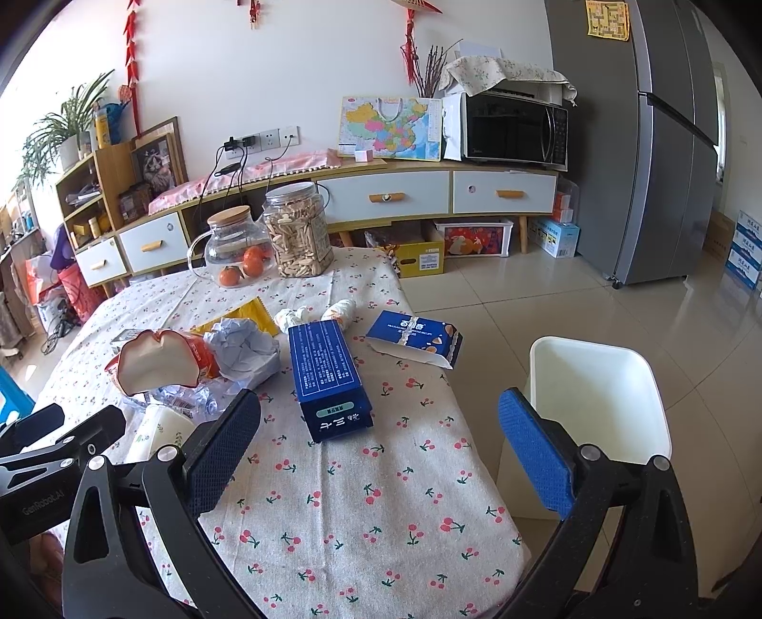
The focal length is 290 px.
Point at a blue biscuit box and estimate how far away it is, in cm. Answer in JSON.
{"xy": [334, 403], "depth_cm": 23.4}
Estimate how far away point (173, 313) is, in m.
0.429
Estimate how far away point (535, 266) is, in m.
1.109
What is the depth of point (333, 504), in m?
0.191
